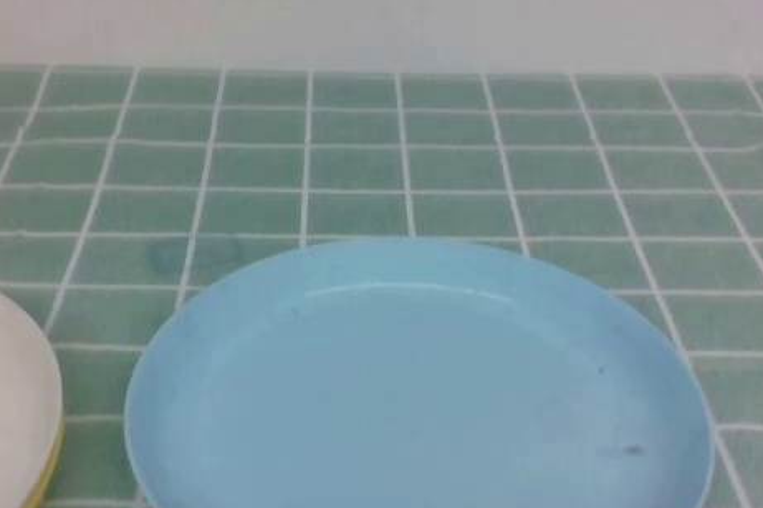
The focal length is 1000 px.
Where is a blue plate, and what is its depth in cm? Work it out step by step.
Pixel: (417, 429)
Edges: (124, 410), (714, 463)
Size in pixels = sqrt((714 - 124)**2 + (463 - 410)**2) = 592 px
Physical size ~ 18.8 cm
Distance from the camera = focal length * physical size / size in pixels = 1000 * 18.8 / 592 = 31.8 cm
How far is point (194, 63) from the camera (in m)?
0.533
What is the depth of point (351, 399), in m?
0.353
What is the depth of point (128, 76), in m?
0.529
